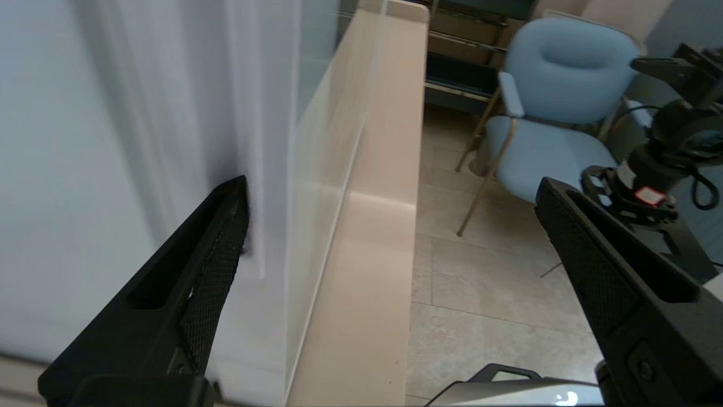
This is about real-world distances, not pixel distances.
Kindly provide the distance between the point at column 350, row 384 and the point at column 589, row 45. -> ~1.741 metres
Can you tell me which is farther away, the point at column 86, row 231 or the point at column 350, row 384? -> The point at column 350, row 384
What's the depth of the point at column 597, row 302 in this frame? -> ~0.095 metres
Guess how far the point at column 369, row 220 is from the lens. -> ~0.423 metres
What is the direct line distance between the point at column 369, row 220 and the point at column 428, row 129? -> ~1.928 metres
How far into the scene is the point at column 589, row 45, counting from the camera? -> ~1.557 metres
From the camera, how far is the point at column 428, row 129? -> ~2.259 metres
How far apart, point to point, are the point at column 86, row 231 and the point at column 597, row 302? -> ~0.167 metres
